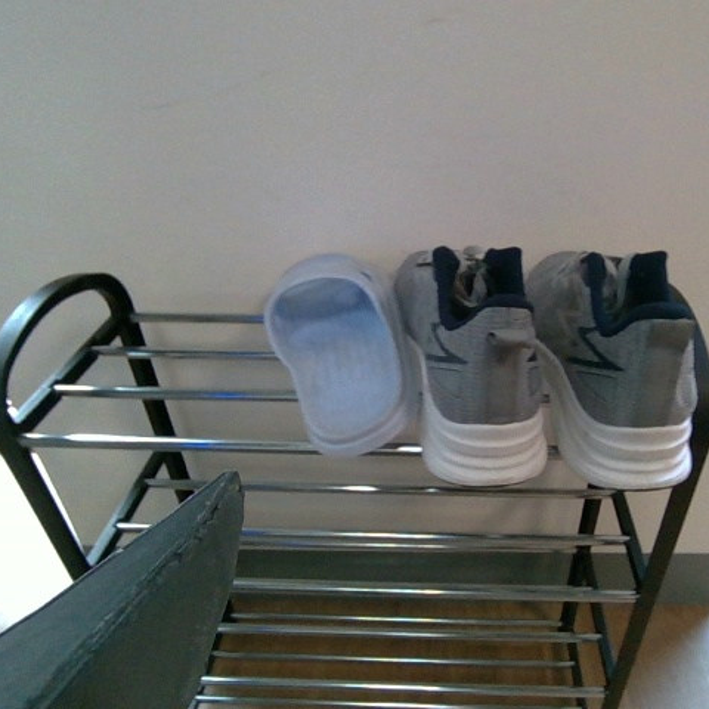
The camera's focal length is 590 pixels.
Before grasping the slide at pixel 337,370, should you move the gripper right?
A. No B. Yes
A
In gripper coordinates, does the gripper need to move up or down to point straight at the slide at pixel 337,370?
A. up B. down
B
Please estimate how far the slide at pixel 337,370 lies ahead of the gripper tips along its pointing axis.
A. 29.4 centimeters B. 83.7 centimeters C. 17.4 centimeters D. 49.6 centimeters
A
